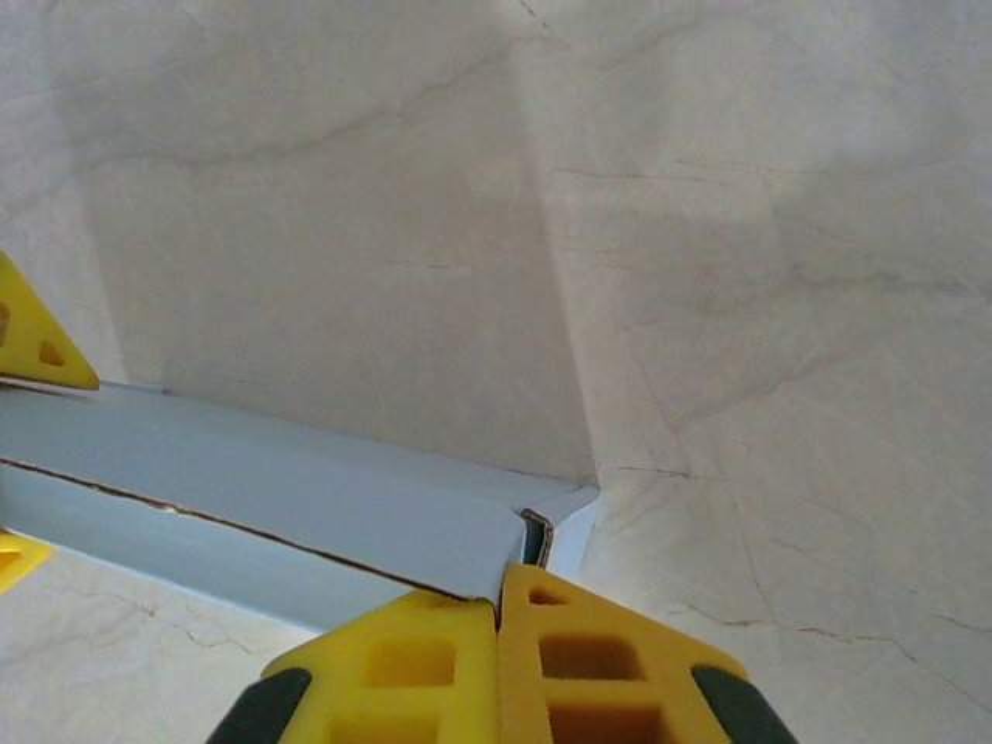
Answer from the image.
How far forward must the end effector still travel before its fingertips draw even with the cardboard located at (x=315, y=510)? Still 1.5 cm.
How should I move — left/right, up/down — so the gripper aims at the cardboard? Jog 3.1 cm to the left and 0.6 cm up.
